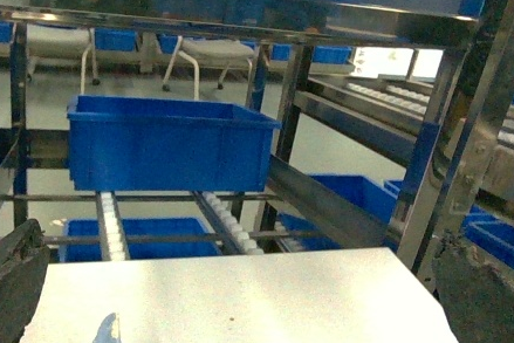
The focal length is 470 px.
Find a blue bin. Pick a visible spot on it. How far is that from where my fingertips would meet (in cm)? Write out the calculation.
Where the fingertips would meet: pixel (242, 235), depth ≈ 10.1 cm
Blue bin: pixel (131, 144), depth ≈ 102.4 cm
Forward = object depth - fingertip depth = 102.4 - 10.1 = 92.3 cm
Right of the fingertips ≈ -16.0 cm
Down from the fingertips ≈ 0.9 cm
Distance = √(forward² + right² + down²) = √(92.3² + (-16.0)² + 0.9²) = 93.7 cm
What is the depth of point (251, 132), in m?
1.084
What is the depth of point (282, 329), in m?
0.523
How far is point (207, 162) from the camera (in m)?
1.080
